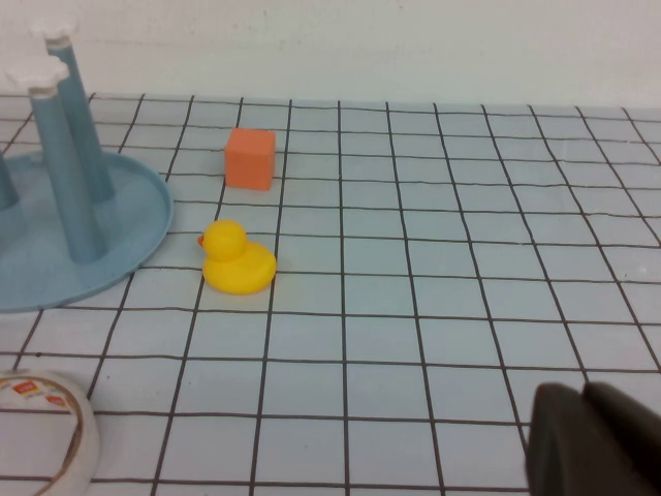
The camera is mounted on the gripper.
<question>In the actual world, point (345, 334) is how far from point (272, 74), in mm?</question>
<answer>323 millimetres</answer>
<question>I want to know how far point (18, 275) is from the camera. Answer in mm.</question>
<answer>423 millimetres</answer>
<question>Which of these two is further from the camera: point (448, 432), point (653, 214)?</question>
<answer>Point (653, 214)</answer>
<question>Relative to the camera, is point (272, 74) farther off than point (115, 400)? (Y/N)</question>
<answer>Y</answer>
